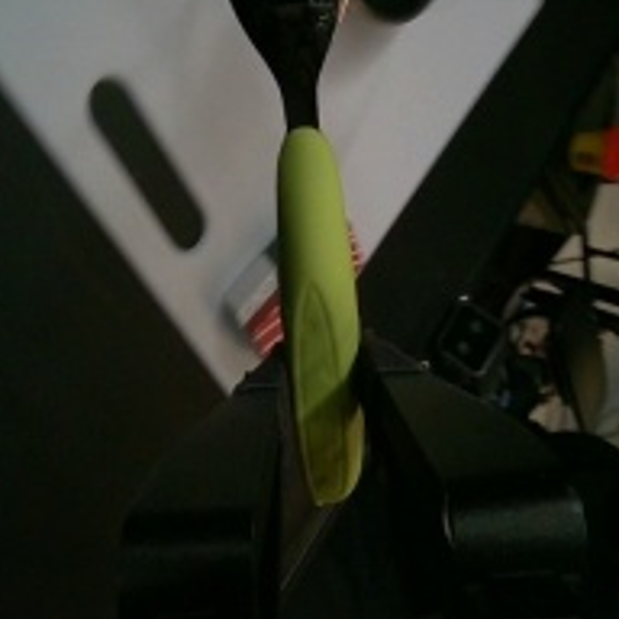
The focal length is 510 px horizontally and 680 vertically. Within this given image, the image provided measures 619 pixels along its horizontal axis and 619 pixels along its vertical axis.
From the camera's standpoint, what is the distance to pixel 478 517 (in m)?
0.07

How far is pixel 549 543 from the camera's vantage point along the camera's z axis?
0.237 ft

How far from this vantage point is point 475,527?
0.07m

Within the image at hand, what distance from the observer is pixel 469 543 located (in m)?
0.07

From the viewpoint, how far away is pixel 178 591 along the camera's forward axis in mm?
70

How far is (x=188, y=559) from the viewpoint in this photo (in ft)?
0.23

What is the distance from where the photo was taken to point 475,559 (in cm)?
7.2
